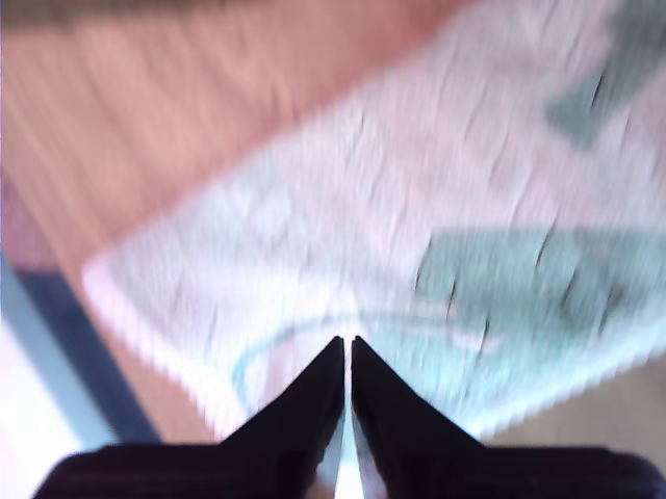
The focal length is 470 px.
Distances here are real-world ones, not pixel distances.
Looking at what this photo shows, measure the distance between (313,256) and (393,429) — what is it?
104 mm

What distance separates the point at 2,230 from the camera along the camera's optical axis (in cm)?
19.8

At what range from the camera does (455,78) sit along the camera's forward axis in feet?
0.566

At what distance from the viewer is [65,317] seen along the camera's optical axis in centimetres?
19.6

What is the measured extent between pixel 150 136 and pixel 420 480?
6.81 inches

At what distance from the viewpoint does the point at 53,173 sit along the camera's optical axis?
19.5 cm

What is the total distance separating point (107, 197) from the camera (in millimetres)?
192

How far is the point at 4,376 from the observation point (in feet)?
0.646

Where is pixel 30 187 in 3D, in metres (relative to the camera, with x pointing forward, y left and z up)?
(0.196, 0.128, 0.027)

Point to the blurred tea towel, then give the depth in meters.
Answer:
[416, 228], 0.175 meters

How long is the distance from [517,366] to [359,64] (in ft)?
0.414

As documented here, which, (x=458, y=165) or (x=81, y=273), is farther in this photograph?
(x=81, y=273)

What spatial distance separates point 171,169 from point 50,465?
0.436ft

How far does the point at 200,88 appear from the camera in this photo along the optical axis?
0.187 metres

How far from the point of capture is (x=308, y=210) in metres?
0.181

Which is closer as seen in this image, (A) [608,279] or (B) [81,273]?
(A) [608,279]

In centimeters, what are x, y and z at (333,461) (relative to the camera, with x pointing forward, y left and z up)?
(10.5, 0.1, -4.6)
